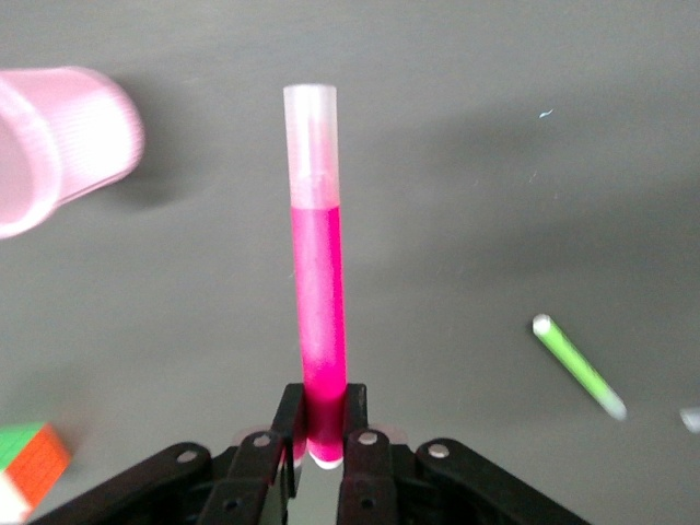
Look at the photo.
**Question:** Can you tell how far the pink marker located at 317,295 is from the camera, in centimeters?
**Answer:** It's 13.2 centimeters away.

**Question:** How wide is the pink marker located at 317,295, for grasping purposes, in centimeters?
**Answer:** 1.5 centimeters or so.

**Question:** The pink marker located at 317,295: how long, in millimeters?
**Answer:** around 125 millimeters

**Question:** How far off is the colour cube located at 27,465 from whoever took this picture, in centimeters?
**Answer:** About 41.8 centimeters.

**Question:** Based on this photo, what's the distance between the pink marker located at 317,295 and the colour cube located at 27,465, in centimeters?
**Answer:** roughly 46.3 centimeters

